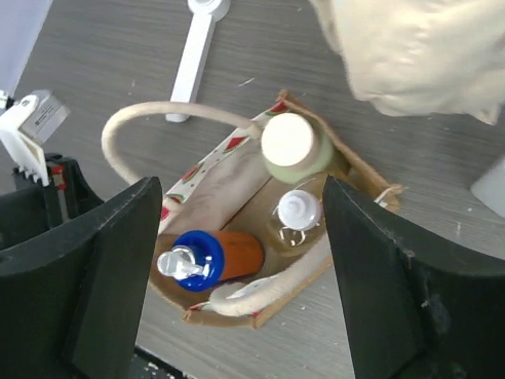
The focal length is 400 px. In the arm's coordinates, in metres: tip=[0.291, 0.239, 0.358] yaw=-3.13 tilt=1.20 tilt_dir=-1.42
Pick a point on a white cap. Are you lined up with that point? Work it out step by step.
White cap: pixel (299, 206)
Going straight down, the gripper lands at: (347, 236)
Error right in the picture ≈ -0.013 m
Error up in the picture ≈ 0.011 m
Picture right, in the arm's axes = (cos(yaw), sin(yaw)) = (cos(-3.13), sin(-3.13)) = (-1.000, -0.012)
Picture up, in the arm's axes = (-sin(yaw), cos(yaw)) = (0.012, -1.000)
Move = error right · picture right + error up · picture up = -0.013 · (-1.000, -0.012) + 0.011 · (0.012, -1.000) = (0.013, -0.011) m
Goal = tip + move = (0.291, 0.239) + (0.013, -0.011) = (0.304, 0.228) m
Distance to move = √(0.013² + (-0.011)²) = 0.017 m
Lined up (within 0.02 m)? 0.017 < 0.02, so yes
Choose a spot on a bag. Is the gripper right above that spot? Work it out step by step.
Bag: pixel (222, 194)
Going straight down, the gripper lands at: (347, 236)
Error right in the picture ≈ -0.133 m
Error up in the picture ≈ 0.048 m
Picture right, in the arm's axes = (cos(yaw), sin(yaw)) = (cos(-3.13), sin(-3.13)) = (-1.000, -0.012)
Picture up, in the arm's axes = (-sin(yaw), cos(yaw)) = (0.012, -1.000)
Move = error right · picture right + error up · picture up = -0.133 · (-1.000, -0.012) + 0.048 · (0.012, -1.000) = (0.134, -0.046) m
Goal = tip + move = (0.291, 0.239) + (0.134, -0.046) = (0.425, 0.193) m
Distance to move = √(0.134² + (-0.046)²) = 0.142 m
Lined up (within 0.02 m)? 0.142 ≥ 0.02, so no
